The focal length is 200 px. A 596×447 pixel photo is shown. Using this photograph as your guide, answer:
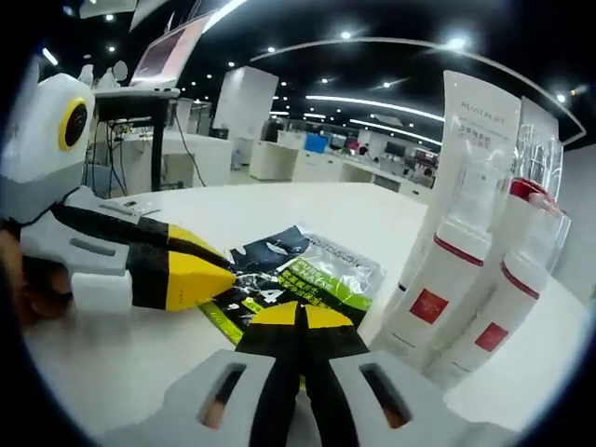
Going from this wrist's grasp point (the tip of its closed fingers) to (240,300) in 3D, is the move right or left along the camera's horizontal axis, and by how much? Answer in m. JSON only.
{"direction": "left", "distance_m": 0.064}

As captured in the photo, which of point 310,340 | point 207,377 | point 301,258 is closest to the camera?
point 207,377

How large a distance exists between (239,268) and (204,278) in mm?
69

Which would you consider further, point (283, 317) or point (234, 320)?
point (234, 320)

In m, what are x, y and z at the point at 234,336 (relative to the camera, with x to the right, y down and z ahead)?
(-0.049, 0.085, 0.119)

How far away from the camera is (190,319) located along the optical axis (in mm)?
133

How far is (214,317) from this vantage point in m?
0.14

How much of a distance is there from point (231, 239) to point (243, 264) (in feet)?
0.23

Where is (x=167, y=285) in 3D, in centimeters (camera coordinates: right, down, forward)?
(-8.8, 4.3, 10.2)

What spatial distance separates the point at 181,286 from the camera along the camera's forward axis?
0.11m

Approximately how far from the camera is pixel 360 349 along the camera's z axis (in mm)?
64

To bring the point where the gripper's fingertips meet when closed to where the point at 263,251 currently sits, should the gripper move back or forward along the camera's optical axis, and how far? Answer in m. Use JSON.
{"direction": "forward", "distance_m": 0.099}

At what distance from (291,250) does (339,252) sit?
0.179ft

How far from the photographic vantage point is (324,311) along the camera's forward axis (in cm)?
10.0

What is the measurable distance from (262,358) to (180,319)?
0.12 m

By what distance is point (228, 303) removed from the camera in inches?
6.00

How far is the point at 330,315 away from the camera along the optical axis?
9.5 cm

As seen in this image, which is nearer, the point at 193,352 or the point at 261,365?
the point at 261,365

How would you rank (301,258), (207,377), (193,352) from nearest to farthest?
(207,377), (193,352), (301,258)

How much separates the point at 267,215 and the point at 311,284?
201mm

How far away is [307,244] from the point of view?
0.24m

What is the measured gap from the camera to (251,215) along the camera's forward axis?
13.66 inches

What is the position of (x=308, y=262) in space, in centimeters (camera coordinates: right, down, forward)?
(0.7, 4.4, 20.4)

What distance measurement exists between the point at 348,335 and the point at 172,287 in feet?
0.36

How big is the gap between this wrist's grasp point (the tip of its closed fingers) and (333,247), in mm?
109

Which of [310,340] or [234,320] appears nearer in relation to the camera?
[310,340]

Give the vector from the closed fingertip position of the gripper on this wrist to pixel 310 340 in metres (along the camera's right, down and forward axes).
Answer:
(-0.007, -0.003, -0.054)
